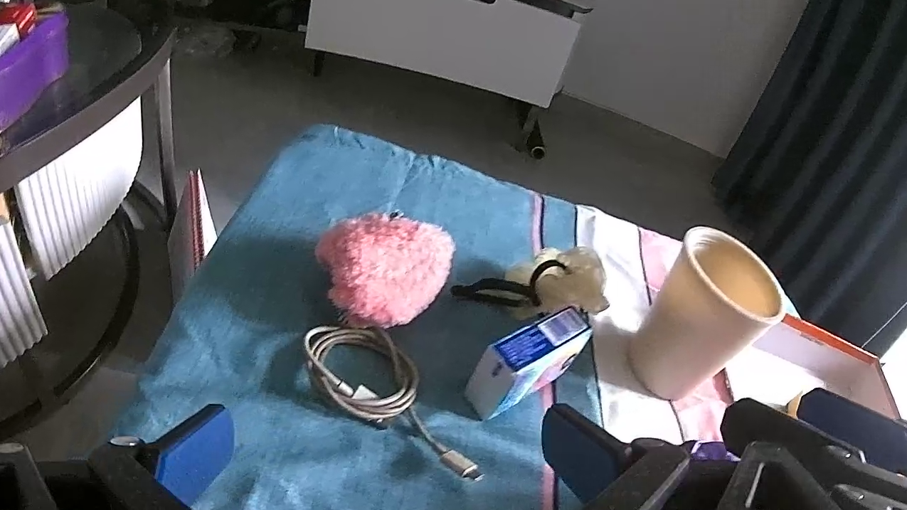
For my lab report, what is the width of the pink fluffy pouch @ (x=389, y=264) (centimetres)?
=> Something like 7.6 centimetres.
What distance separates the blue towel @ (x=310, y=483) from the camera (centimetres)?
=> The blue towel @ (x=310, y=483) sits about 25.0 centimetres away.
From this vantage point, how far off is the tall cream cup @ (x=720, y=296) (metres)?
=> 0.266 metres from the camera.
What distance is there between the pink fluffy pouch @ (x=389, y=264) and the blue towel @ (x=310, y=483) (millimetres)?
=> Roughly 126 millimetres.
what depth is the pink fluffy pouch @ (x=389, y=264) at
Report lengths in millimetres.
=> That's 298 millimetres.
